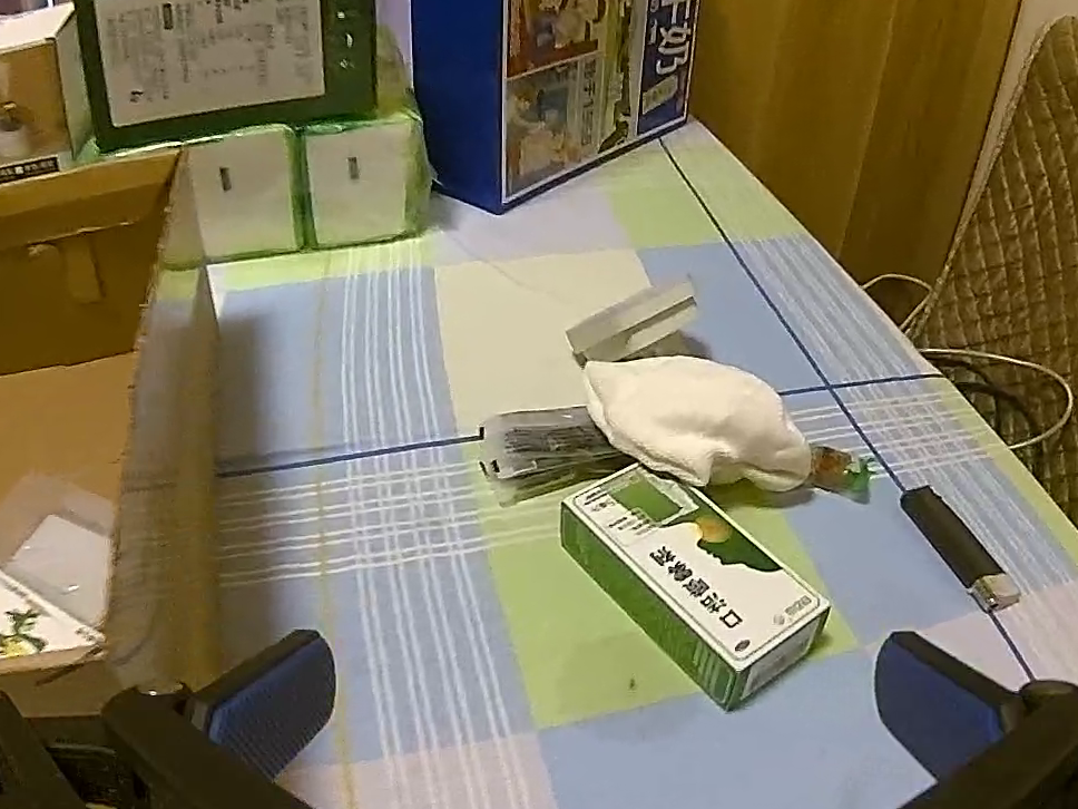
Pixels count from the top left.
(1) Getting the green box at (217, 23) to the white towel at (699, 420) means moving it which way on screen, right or left?
1. left
2. right
Solution: 2
(2) With the green box at (217, 23) as the reference, is the green-and-white box at (657, 546) to its left or right in the image?
1. left
2. right
Solution: 2
(3) To get the green box at (217, 23) to the green-and-white box at (657, 546), which way does it have to go in the frame: down or up?
1. down
2. up
Solution: 1
